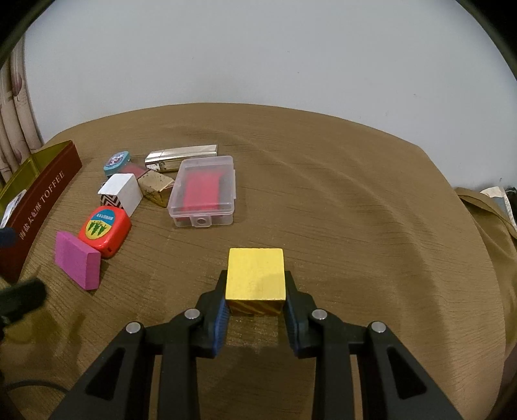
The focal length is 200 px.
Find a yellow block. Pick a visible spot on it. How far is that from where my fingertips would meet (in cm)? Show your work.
Where the fingertips would meet: pixel (259, 276), depth: about 12.9 cm
Yellow block: pixel (255, 282), depth: about 9.4 cm
Forward = object depth - fingertip depth = 9.4 - 12.9 = -3.5 cm
Right of the fingertips: about -0.2 cm
Down from the fingertips: about -0.7 cm
Straight-line distance = sqrt(forward^2 + right^2 + down^2) = sqrt((-3.5)^2 + (-0.2)^2 + (-0.7)^2) = 3.6 cm
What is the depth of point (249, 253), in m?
0.106
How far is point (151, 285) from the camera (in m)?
0.118
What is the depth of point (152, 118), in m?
0.334
